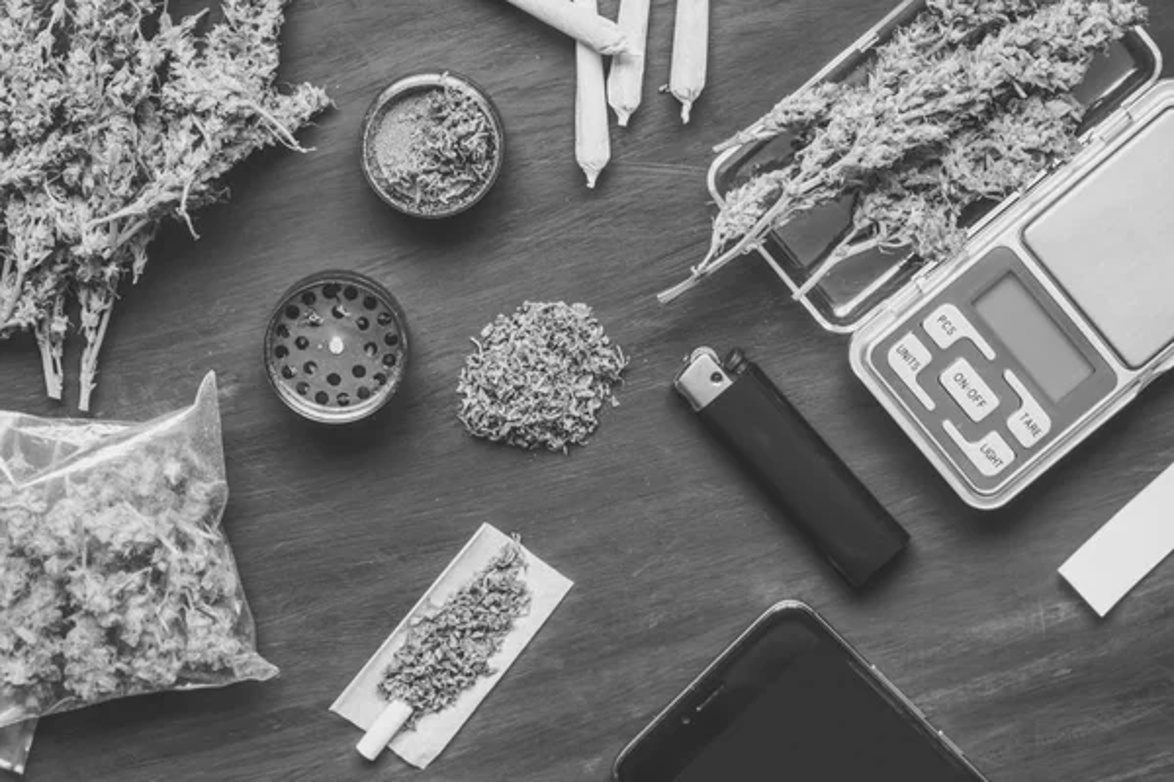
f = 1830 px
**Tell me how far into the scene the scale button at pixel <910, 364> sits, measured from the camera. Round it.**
49 centimeters

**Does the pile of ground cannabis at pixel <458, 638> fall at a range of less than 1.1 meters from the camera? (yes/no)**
Yes

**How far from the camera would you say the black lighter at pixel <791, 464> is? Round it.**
50 centimeters

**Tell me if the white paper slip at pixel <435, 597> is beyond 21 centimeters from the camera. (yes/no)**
Yes

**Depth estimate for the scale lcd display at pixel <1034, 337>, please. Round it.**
49 centimeters

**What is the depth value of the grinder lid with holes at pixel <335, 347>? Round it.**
49 centimeters

